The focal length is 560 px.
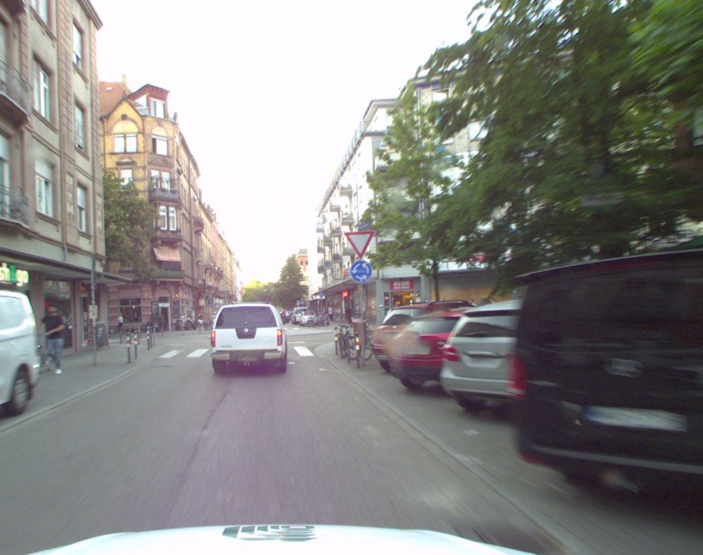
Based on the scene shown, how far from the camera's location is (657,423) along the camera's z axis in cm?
412

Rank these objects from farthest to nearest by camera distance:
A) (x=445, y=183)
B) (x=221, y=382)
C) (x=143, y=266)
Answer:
(x=143, y=266), (x=445, y=183), (x=221, y=382)

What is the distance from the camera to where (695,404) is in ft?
13.2

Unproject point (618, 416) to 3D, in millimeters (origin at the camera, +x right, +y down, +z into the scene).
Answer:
(1811, 978, 4266)

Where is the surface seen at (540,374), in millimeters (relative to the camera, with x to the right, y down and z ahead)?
(1408, 763, 4654)

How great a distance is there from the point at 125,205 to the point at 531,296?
4108cm

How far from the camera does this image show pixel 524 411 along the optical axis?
187 inches

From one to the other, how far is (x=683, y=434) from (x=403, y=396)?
6.05 m

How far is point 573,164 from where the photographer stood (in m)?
13.4

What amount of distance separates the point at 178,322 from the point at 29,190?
31803 mm

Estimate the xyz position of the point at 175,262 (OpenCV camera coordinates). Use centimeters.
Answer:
(-1583, -123, 4780)

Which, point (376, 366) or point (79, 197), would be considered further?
point (79, 197)

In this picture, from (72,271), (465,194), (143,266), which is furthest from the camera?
(143,266)

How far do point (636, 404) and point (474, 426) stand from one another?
10.5 ft

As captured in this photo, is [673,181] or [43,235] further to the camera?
[43,235]

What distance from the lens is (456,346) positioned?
8063mm

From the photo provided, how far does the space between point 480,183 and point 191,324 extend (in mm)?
42001

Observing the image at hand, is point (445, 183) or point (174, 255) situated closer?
point (445, 183)

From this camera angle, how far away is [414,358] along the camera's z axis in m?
9.92

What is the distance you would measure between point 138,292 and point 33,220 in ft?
99.1

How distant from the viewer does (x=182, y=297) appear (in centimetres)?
4937

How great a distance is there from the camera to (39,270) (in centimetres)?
1745

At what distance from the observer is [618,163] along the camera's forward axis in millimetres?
15910
